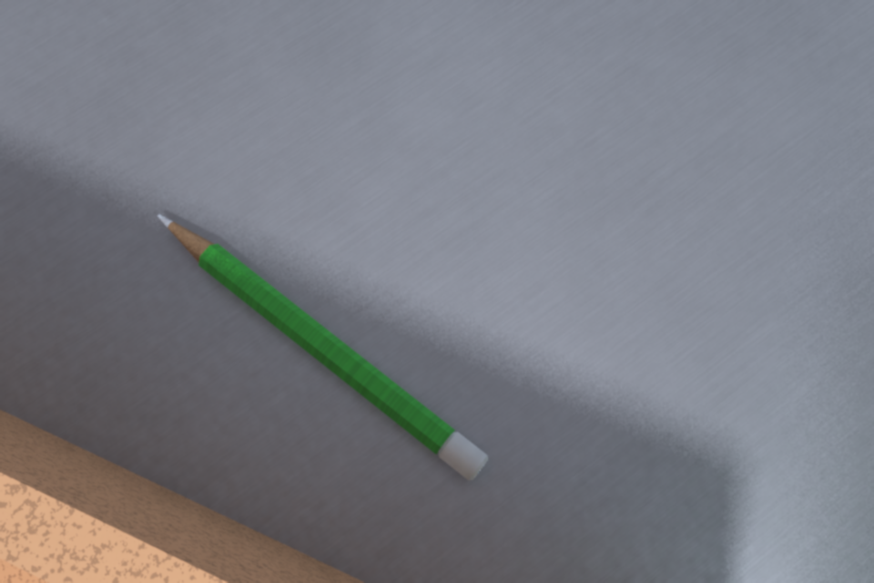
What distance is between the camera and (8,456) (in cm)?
18.7

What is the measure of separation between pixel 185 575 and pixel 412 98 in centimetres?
20.3

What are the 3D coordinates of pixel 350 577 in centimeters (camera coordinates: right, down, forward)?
(-2.6, 8.7, 26.2)

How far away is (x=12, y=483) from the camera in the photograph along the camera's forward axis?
0.528 feet

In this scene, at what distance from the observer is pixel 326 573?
9.64 inches

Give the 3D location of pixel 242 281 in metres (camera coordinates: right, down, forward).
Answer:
(-0.064, -0.003, 0.287)

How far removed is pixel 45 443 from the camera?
24.6 cm

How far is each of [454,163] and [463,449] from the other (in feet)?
0.334

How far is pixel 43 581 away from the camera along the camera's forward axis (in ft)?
0.878

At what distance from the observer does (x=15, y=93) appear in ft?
1.039

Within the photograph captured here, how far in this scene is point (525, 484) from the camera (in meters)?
0.277

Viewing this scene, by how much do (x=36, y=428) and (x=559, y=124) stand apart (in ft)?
0.670

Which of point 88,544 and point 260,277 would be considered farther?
point 260,277

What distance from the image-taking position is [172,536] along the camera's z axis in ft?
0.590

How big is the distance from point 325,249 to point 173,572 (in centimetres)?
15.7

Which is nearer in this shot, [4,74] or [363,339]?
[363,339]

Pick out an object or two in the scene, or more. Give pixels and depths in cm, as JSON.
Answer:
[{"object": "pencil", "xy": [333, 353], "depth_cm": 28.0}]

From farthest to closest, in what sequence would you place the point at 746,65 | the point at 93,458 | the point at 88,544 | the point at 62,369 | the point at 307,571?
the point at 746,65
the point at 62,369
the point at 93,458
the point at 307,571
the point at 88,544
